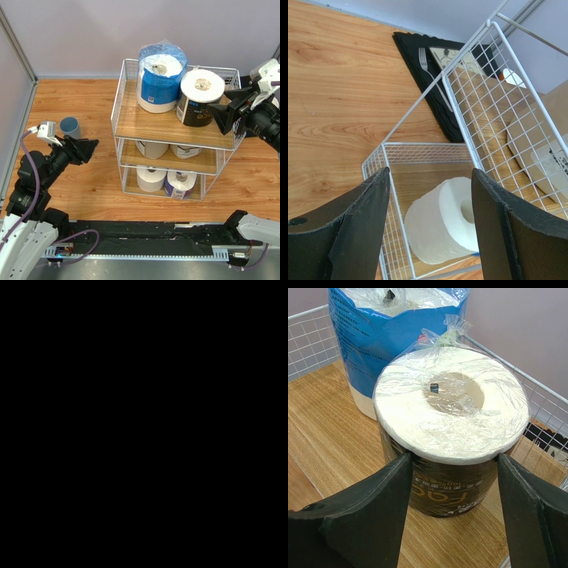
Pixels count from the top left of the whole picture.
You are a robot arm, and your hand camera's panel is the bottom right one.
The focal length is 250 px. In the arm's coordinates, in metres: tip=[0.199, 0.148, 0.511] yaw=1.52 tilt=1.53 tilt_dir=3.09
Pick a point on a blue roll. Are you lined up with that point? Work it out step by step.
Blue roll: pixel (384, 335)
Where the gripper would land if lowered vertically: (453, 456)
Offset right in the image ≈ -0.051 m
Offset up in the image ≈ 0.078 m
Image right, in the arm's axes = (cos(yaw), sin(yaw)) = (cos(1.52), sin(1.52)) = (0.051, 0.999)
Image up, in the arm's axes = (-sin(yaw), cos(yaw)) = (-0.999, 0.051)
Move = offset right * image right + offset up * image up = -0.051 * (0.051, 0.999) + 0.078 * (-0.999, 0.051) = (-0.081, -0.047) m
New position = tip + move = (0.199, 0.148) + (-0.081, -0.047) = (0.118, 0.101) m
Length of the move = sqrt((-0.081)^2 + (-0.047)^2) = 0.094 m
Lined up (within 0.02 m)? 0.094 >= 0.02, so no
